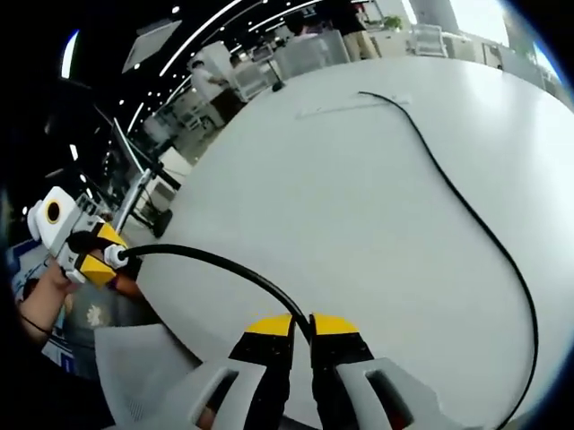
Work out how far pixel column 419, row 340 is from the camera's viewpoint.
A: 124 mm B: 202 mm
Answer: A
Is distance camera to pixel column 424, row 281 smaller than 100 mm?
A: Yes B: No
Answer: B
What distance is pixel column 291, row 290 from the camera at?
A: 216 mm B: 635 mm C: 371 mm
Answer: A
